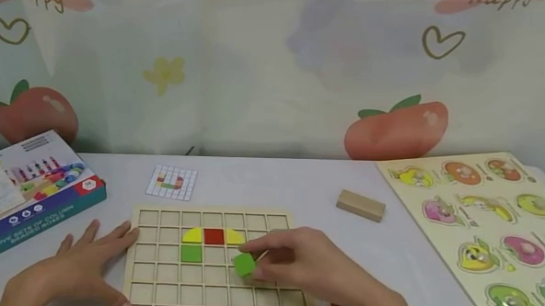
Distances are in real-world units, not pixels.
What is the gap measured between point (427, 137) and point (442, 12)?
24.8 cm

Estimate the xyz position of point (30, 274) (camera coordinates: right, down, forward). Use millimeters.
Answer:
(-237, 138, 413)

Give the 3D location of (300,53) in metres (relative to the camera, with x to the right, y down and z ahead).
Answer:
(0.038, -0.158, 0.651)

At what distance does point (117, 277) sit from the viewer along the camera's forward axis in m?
0.540

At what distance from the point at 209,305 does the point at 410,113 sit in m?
0.442

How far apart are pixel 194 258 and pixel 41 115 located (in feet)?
1.140

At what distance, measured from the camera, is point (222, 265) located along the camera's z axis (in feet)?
1.914

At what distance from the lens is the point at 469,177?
783mm

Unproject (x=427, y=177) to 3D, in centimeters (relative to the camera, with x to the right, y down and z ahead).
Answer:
(22.5, 3.7, 76.8)

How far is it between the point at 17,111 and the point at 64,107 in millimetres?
74

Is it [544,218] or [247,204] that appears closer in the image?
[247,204]

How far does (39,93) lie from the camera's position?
63.2cm

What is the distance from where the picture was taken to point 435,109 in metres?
0.764

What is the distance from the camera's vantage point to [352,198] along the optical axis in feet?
2.312

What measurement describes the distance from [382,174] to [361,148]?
0.210 feet

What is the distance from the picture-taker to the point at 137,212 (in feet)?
2.025

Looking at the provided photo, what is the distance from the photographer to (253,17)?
1.951ft

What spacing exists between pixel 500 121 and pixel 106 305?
0.647m

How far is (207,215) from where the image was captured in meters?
0.638
